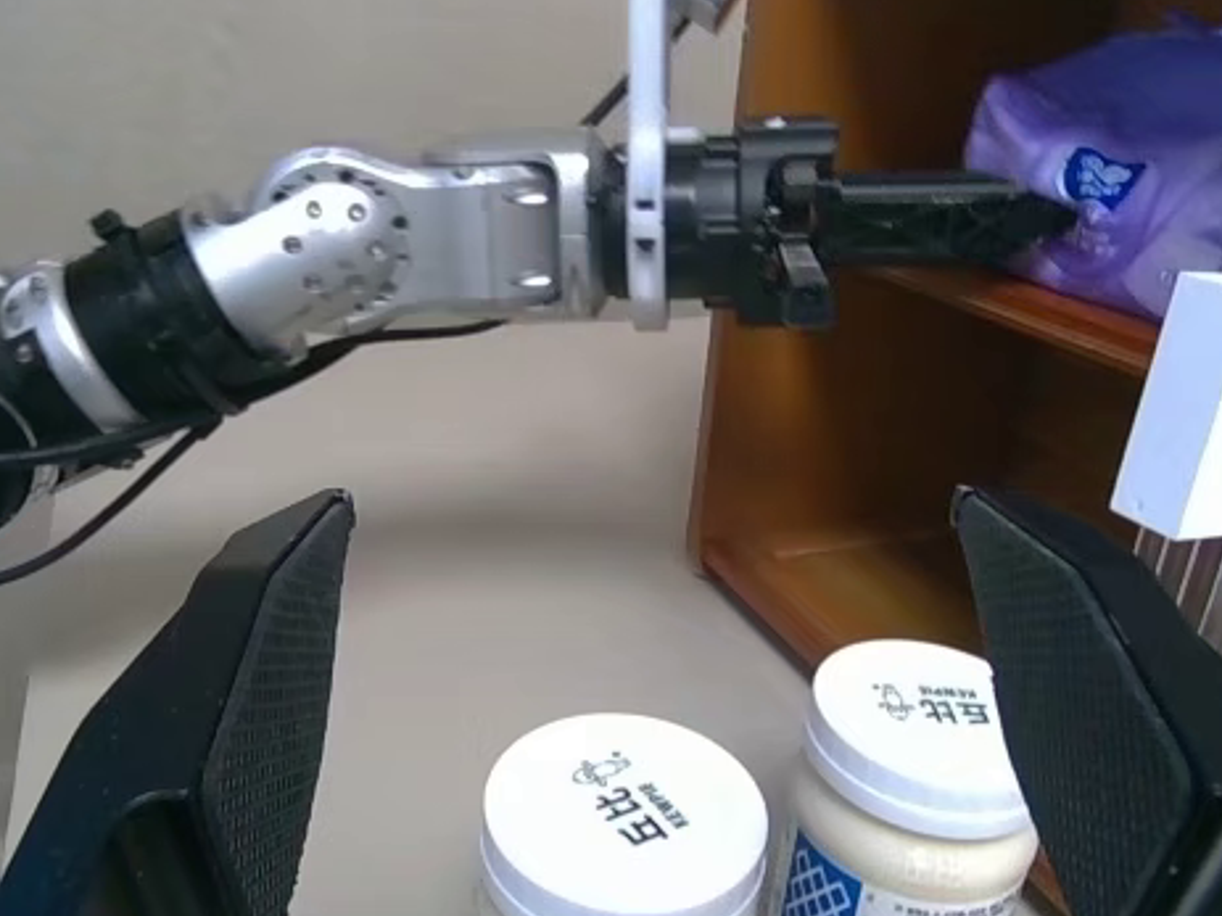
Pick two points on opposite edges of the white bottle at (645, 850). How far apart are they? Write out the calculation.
Real size ≈ 4.9 cm
Opposite edges: (484, 843), (763, 856)
Apparent size = √((763 − 484)² + (856 − 843)²) = 279 px
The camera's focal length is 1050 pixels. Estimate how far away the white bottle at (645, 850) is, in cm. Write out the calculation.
Distance from the camera = focal length × real size ÷ apparent size = 1050 × 4.9 ÷ 279 = 18.4 cm
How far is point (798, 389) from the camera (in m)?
0.416
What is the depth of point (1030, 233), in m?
0.306
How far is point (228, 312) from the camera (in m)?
0.308
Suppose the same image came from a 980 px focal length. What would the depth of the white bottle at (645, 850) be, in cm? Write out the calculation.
Distance from the camera = focal length × real size ÷ apparent size = 980 × 4.9 ÷ 279 = 17.2 cm
